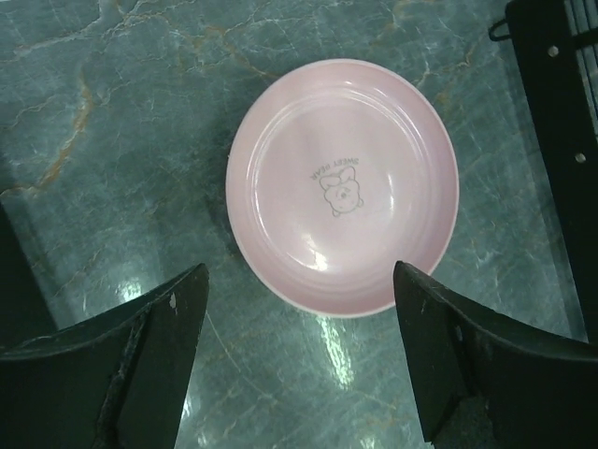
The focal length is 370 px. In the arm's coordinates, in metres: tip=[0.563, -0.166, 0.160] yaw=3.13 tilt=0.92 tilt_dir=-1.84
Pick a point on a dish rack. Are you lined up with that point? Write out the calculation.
Dish rack: at (553, 33)
Spot straight below the gripper: (251, 251)
Gap right in the image ≈ 0.249 m
Gap up in the image ≈ 0.177 m
Image right, in the arm's axes = (cos(yaw), sin(yaw)) = (cos(3.13), sin(3.13)) = (-1.000, 0.012)
Image up, in the arm's axes = (-sin(yaw), cos(yaw)) = (-0.012, -1.000)
Move = gap right × image right + gap up × image up = 0.249 × (-1.000, 0.012) + 0.177 × (-0.012, -1.000) = (-0.251, -0.174) m
Goal = tip + move = (0.563, -0.166) + (-0.251, -0.174) = (0.312, -0.340) m
Distance to move = √((-0.251)² + (-0.174)²) = 0.305 m
Lined up (within 0.02 m)? 0.305 ≥ 0.02, so no
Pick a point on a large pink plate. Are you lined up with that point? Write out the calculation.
Large pink plate: at (343, 180)
Spot straight below the gripper: (251, 251)
Gap right in the image ≈ 0.081 m
Gap up in the image ≈ 0.056 m
Image right, in the arm's axes = (cos(yaw), sin(yaw)) = (cos(3.13), sin(3.13)) = (-1.000, 0.012)
Image up, in the arm's axes = (-sin(yaw), cos(yaw)) = (-0.012, -1.000)
Move = gap right × image right + gap up × image up = 0.081 × (-1.000, 0.012) + 0.056 × (-0.012, -1.000) = (-0.082, -0.055) m
Goal = tip + move = (0.563, -0.166) + (-0.082, -0.055) = (0.481, -0.221) m
Distance to move = √((-0.082)² + (-0.055)²) = 0.099 m
Lined up (within 0.02 m)? 0.099 ≥ 0.02, so no
